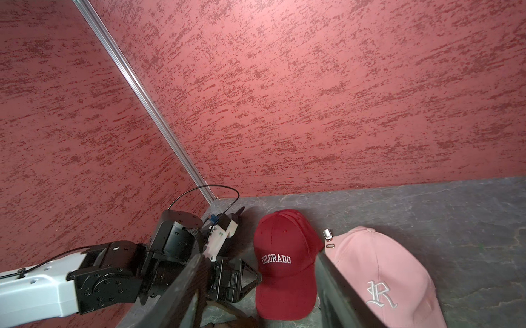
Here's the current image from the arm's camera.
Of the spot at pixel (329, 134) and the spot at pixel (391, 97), the spot at pixel (329, 134) is lower.
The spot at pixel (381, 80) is thirty centimetres above the table.
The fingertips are thirty-seven centimetres off the table.
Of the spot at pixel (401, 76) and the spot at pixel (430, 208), the spot at pixel (430, 208) is lower.
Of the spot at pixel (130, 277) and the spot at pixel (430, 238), the spot at pixel (130, 277) is higher.
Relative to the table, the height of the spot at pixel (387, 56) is thirty-four centimetres.
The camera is forty-five centimetres above the table.
